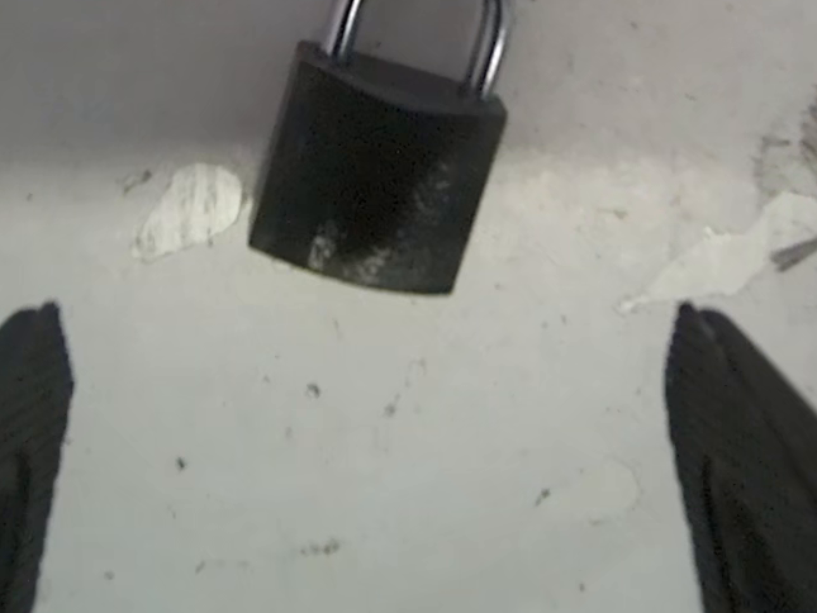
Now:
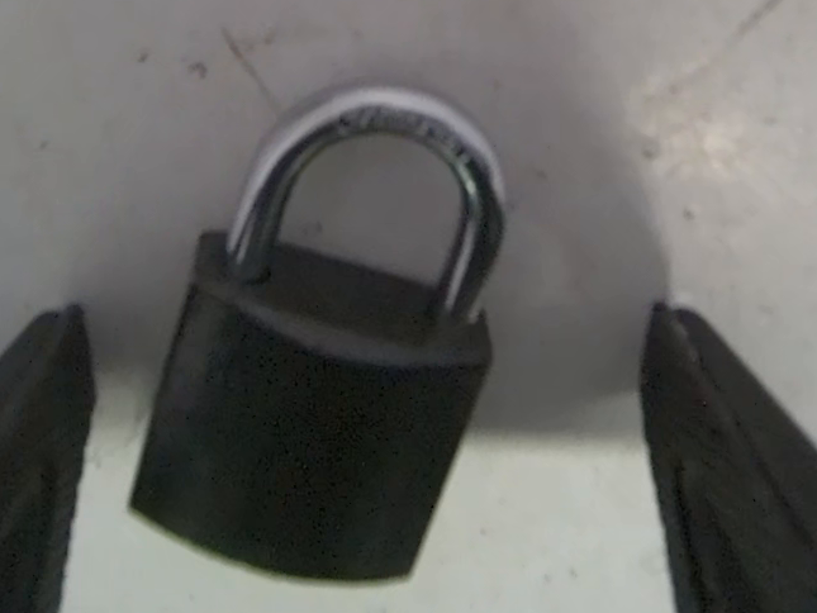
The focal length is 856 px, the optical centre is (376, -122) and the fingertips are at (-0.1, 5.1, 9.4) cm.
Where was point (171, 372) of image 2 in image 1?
[283, 134]
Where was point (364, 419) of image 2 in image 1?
[423, 157]
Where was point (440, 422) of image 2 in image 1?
[474, 161]
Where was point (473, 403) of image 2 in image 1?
[496, 149]
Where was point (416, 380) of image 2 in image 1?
[458, 127]
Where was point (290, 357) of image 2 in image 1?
[371, 111]
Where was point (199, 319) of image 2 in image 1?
[304, 89]
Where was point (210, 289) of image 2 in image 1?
[313, 64]
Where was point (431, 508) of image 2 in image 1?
[468, 230]
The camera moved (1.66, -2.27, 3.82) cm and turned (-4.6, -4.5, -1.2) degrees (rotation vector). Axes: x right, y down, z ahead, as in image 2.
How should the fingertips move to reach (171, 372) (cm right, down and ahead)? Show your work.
In image 1: (283, 134)
Lens distortion: small
Without the rotation = (283, 134) rotated by (4.6, 4.5, 1.2) degrees = (347, 58)
Parallax in y = 58 - 372 = -314 px
Pixels from centre = 58 - (-122) = 180 px
Depth = (focal length * move down - pixels from centre * move ahead) / parallax = (856 * (-2.27) - 180 * 3.82) / (-314) = (-1943.12 - 687.6) / (-314) = -2630.72 / (-314) = 8.4 cm
Right of the camera ≈ -2.0 cm
Down from the camera ≈ 4.5 cm
From the fingertips = (right, down, depth) - fingertips = (-2.0, 4.5, 8.4) - (-0.1, 5.1, 9.4) = (-1.9, -0.6, -1.0) cm
Between the fingers? yes
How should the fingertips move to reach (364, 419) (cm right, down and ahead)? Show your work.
In image 1: (423, 157)
Lens distortion: small
Without the rotation = (423, 157) rotated by (4.6, 4.5, 1.2) degrees = (484, 86)
Parallax in y = 86 - 419 = -333 px
Pixels from centre = 86 - (-122) = 208 px
Depth = (focal length * move down - pixels from centre * move ahead) / parallax = (856 * (-2.27) - 208 * 3.82) / (-333) = (-1943.12 - 794.56) / (-333) = -2737.68 / (-333) = 8.2 cm
Right of the camera ≈ -0.1 cm
Down from the camera ≈ 4.9 cm
From the fingertips = (right, down, depth) - fingertips = (-0.1, 4.9, 8.2) - (-0.1, 5.1, 9.4) = (0.0, -0.2, -1.2) cm
Between the fingers? yes
